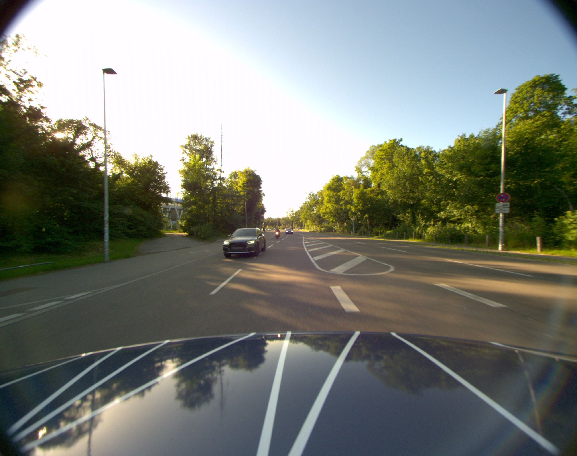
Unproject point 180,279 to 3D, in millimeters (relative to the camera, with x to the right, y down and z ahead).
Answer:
(-3844, 1722, 7135)

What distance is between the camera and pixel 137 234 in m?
21.6

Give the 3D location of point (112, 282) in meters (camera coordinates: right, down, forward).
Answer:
(-6.11, 1.80, 6.98)

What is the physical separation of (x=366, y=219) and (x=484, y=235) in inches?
1199

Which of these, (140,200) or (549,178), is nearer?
(549,178)

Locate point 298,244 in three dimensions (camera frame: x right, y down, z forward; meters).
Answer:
(0.88, 1.40, 20.21)

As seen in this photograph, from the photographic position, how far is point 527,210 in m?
19.4

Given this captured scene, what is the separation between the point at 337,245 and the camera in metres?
18.0

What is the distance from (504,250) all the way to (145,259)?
22.8m

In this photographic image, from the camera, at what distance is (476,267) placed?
7.67 meters

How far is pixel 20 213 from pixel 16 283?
18.1 feet

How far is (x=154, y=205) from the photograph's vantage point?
29.8 metres

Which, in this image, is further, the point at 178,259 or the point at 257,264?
the point at 178,259

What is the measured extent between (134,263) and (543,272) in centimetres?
1751

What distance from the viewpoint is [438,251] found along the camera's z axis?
12.3 metres

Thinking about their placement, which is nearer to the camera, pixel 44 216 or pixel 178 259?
pixel 178 259

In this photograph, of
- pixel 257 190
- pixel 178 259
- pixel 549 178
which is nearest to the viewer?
pixel 178 259

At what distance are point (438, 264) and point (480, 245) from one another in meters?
11.1

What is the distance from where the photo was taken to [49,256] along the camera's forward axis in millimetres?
11815

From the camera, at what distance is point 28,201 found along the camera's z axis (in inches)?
441

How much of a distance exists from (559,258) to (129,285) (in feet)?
61.8

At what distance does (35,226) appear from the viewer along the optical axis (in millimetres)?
11335

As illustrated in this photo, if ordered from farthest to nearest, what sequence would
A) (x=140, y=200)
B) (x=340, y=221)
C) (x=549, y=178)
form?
(x=340, y=221), (x=140, y=200), (x=549, y=178)
